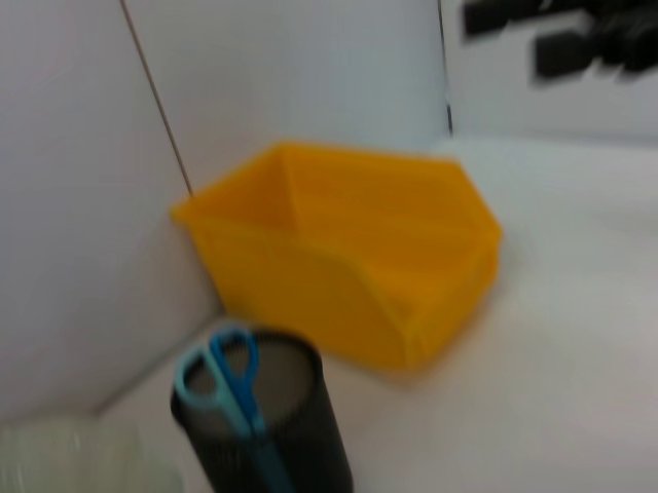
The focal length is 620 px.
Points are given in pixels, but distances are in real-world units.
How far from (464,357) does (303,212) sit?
0.663 feet

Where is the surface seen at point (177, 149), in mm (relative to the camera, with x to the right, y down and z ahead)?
(-110, -76, 476)

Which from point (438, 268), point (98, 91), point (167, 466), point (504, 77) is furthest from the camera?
point (504, 77)

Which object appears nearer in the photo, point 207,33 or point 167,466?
point 167,466

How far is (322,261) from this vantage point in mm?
396

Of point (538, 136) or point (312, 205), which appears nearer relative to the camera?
point (312, 205)

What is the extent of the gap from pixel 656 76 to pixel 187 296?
1.581ft

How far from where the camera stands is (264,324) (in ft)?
1.665

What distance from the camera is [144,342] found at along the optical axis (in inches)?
19.31

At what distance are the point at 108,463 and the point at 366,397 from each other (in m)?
0.167

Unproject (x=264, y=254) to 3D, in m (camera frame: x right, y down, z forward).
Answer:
(-0.040, 0.004, 0.435)

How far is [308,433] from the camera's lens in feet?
1.020

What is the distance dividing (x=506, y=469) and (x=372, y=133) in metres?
0.394

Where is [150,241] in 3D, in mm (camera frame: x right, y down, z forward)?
(-130, -5, 475)

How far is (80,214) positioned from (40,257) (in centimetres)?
3.8

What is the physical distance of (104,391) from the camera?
0.472 m

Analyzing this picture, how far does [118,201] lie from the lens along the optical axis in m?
0.447

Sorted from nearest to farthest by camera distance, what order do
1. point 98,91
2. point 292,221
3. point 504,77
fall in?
point 98,91
point 292,221
point 504,77

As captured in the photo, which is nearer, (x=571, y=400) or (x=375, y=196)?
(x=571, y=400)

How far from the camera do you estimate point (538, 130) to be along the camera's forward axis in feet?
2.308

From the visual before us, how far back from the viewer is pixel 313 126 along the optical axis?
584mm

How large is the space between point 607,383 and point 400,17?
42.3 centimetres

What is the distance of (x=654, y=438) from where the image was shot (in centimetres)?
35.7
